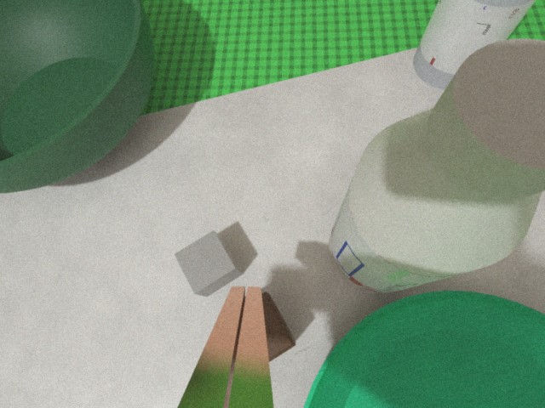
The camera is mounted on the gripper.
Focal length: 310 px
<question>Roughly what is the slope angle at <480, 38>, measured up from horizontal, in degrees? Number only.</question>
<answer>90</answer>
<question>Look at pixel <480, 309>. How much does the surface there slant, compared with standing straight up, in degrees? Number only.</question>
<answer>59</answer>
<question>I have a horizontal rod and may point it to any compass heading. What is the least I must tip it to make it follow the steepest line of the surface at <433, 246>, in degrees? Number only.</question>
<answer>64</answer>
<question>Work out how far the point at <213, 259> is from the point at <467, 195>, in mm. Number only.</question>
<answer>125</answer>
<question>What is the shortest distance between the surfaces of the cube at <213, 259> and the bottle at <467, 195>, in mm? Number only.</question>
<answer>52</answer>
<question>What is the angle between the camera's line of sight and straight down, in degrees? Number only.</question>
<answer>21</answer>
